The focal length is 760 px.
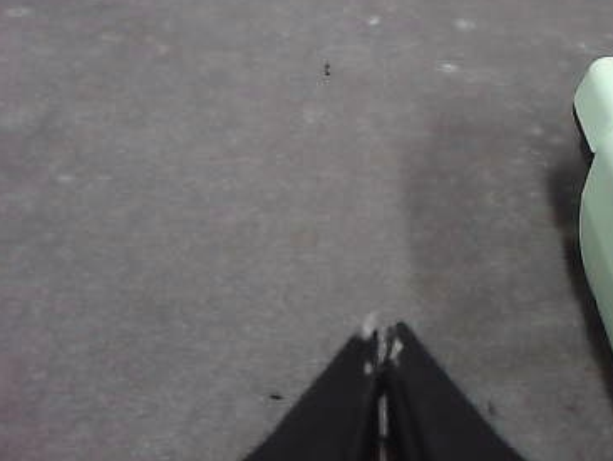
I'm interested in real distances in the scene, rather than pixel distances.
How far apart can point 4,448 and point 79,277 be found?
77 millimetres

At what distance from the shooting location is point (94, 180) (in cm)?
36.2

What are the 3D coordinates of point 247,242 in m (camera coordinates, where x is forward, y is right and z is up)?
(0.326, -0.025, -0.005)

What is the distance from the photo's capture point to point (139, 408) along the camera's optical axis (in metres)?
0.261

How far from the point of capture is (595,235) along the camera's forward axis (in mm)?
268

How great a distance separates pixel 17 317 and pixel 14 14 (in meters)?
0.290

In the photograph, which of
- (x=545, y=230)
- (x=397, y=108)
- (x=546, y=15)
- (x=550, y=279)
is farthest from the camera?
(x=546, y=15)

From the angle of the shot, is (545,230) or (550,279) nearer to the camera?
(550,279)

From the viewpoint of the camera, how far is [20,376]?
0.894 ft

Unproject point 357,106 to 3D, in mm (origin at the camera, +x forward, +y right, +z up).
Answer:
(416, 28, 69)

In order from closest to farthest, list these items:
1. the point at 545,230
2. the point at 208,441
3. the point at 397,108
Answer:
the point at 208,441
the point at 545,230
the point at 397,108

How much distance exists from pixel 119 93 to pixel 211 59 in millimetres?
63

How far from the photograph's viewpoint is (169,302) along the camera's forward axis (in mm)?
298

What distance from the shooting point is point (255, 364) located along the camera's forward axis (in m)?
0.274

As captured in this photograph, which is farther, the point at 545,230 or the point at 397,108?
the point at 397,108

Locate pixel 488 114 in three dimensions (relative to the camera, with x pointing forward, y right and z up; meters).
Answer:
(0.408, 0.100, 0.063)

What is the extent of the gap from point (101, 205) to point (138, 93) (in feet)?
0.336

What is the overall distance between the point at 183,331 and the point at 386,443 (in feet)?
0.576

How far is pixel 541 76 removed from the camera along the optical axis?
44.4 centimetres

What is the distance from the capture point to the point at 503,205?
0.344 meters

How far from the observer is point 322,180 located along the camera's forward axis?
361mm

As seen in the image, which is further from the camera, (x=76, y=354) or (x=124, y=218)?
(x=124, y=218)

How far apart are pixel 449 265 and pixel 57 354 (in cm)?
15.1
